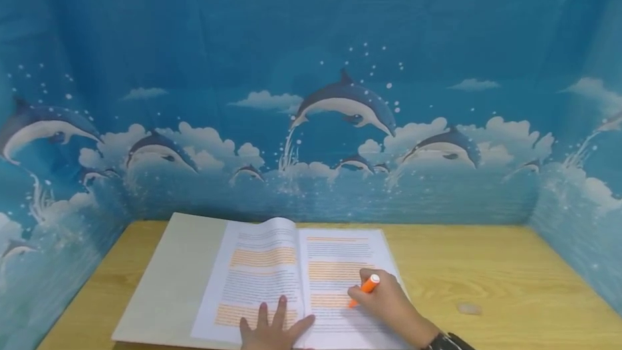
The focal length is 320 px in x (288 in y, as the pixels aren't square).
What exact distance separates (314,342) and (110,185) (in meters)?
0.558

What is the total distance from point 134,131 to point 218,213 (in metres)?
0.290

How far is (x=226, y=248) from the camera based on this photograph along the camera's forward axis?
2.189ft

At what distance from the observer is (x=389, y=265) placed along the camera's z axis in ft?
2.258

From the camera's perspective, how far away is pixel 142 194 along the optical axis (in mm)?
720

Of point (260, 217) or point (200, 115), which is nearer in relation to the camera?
point (200, 115)

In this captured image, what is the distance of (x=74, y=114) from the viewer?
55.2 cm

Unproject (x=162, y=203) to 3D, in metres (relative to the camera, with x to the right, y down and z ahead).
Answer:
(-0.358, 0.076, 0.740)

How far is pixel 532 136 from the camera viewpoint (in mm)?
643

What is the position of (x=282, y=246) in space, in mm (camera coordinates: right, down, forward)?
(-61, 167, 674)

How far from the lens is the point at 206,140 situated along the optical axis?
24.47 inches

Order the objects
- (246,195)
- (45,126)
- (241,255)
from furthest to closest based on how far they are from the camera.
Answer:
1. (246,195)
2. (241,255)
3. (45,126)

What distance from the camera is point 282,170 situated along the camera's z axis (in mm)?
674

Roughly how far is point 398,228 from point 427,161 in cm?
22.2

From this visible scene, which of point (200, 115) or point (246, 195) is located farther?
point (246, 195)

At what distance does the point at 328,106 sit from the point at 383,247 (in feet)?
1.229

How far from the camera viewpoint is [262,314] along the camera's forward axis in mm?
564

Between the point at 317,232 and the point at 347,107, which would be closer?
the point at 347,107

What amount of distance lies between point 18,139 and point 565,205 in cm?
104.0

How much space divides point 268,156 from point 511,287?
0.553 meters

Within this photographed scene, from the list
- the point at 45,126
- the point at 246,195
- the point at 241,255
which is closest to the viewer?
the point at 45,126

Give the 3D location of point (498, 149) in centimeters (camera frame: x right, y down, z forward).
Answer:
(36.9, -5.6, 65.5)

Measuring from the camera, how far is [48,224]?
52.5cm
